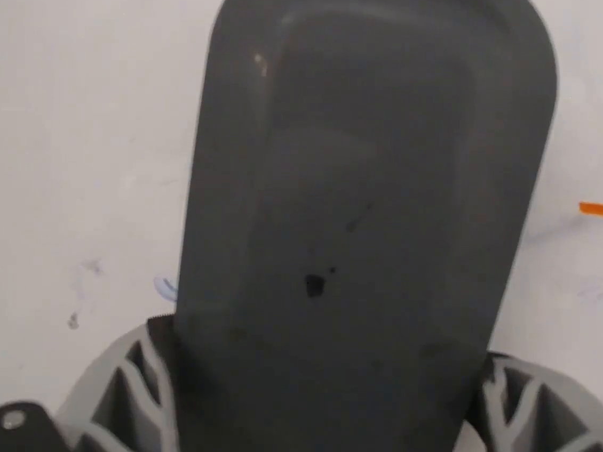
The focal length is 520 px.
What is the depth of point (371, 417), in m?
0.10
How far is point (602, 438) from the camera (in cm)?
7.5
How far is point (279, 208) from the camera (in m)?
0.10
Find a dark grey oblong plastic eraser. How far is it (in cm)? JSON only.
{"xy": [380, 88], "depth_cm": 9.0}
